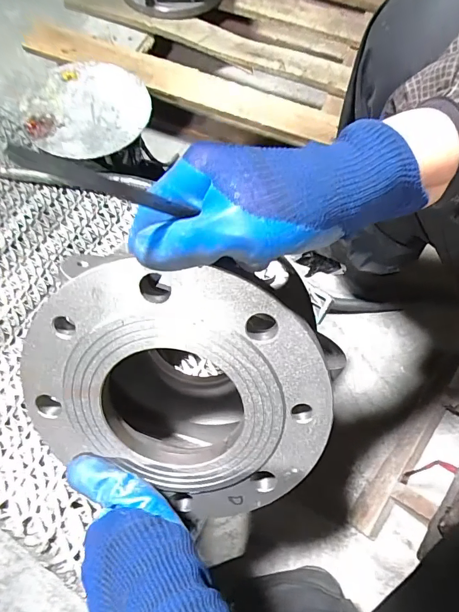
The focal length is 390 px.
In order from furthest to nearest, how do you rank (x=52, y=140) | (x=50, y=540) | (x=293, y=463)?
(x=52, y=140), (x=50, y=540), (x=293, y=463)

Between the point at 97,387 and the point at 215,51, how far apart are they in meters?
0.71

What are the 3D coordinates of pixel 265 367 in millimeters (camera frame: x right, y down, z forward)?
(22, 39, 246)

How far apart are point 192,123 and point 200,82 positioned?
12.5cm

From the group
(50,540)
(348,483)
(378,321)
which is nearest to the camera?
(50,540)

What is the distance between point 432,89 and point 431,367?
0.54 meters

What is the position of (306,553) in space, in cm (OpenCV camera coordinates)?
(10.9, 34.9, 55.0)

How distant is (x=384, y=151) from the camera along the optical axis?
7.52 inches

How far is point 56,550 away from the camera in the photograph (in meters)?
0.37

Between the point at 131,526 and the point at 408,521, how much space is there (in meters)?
0.48

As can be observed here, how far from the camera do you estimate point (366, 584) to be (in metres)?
0.54

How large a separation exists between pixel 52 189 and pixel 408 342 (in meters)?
0.61

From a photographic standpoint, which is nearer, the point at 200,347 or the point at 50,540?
the point at 200,347

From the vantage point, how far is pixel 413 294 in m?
0.68

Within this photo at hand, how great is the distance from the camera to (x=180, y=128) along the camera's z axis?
0.80m

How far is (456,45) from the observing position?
22.8 cm

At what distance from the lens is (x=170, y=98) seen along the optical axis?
701 mm

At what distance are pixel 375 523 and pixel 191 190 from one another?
0.55 metres

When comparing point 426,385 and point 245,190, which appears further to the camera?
point 426,385

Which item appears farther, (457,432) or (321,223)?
(457,432)

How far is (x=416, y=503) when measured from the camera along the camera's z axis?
1.718ft

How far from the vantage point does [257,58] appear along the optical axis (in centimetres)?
72.8

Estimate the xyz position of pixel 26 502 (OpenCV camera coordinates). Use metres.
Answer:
(-0.199, 0.192, 0.382)
